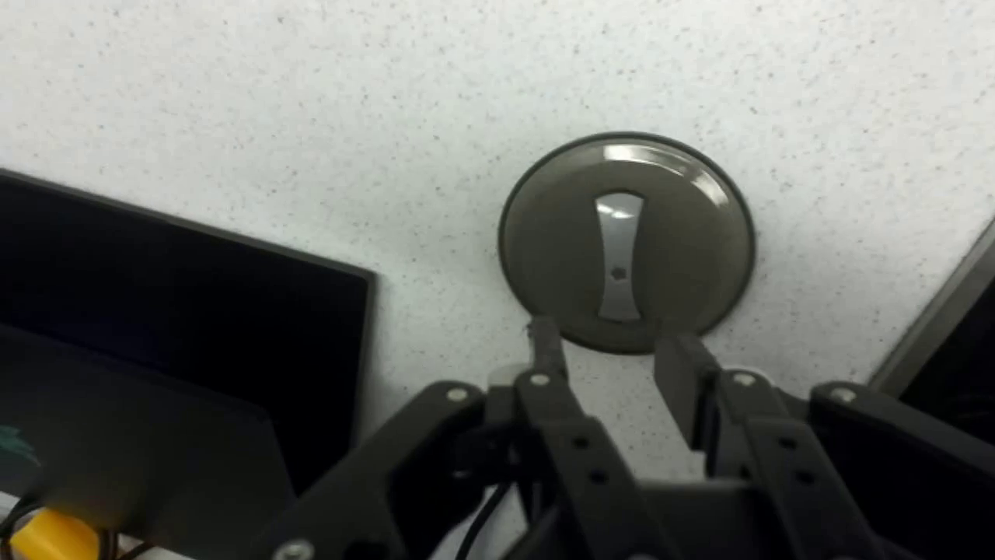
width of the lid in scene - 117 millimetres.
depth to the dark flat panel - 297 millimetres.
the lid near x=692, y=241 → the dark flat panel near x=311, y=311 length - 193 millimetres.
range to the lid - 260 millimetres.
